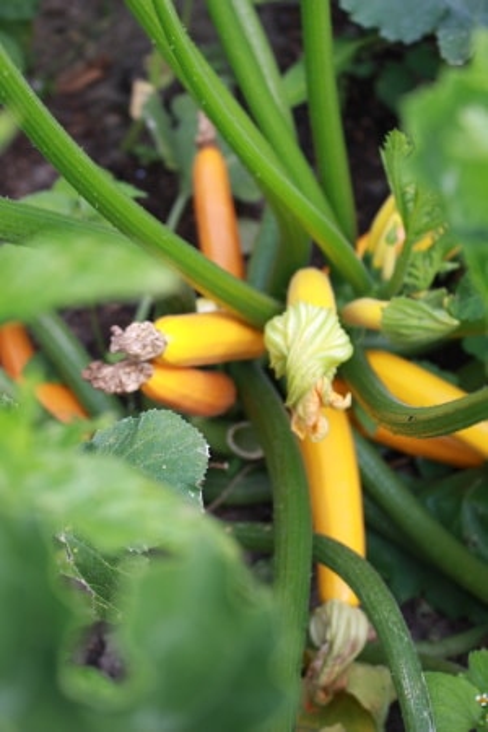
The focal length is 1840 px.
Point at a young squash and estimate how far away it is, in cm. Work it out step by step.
Location: (215, 204)
Opposite edges: (200, 114), (226, 270)
Size in the image = √((226 − 200)² + (270 − 114)²) = 158 px
Real size ≈ 14.2 cm
Depth = focal length × real size / size in the image = 1840 × 14.2 / 158 = 165.4 cm
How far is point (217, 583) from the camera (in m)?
0.818
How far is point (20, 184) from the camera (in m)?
1.869
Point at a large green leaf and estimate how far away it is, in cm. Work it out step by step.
Location: (158, 449)
Opposite edges: (100, 430), (205, 470)
Size in the image = √((205 − 100)² + (470 − 430)²) = 112 px
Real size ≈ 7.4 cm
Depth = focal length × real size / size in the image = 1840 × 7.4 / 112 = 121.6 cm
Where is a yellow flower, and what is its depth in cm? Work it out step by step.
Location: (308, 363)
Opposite edges: (303, 301), (314, 438)
Size in the image = √((314 − 303)² + (438 − 301)²) = 137 px
Real size ≈ 10.2 cm
Depth = focal length × real size / size in the image = 1840 × 10.2 / 137 = 137.0 cm
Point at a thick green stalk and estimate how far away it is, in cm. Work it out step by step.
Location: (70, 363)
Opposite edges: (38, 316), (116, 415)
Size in the image = √((116 − 38)² + (415 − 316)²) = 126 px
Real size ≈ 10.9 cm
Depth = focal length × real size / size in the image = 1840 × 10.9 / 126 = 159.2 cm
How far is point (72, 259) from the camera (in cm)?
84.3
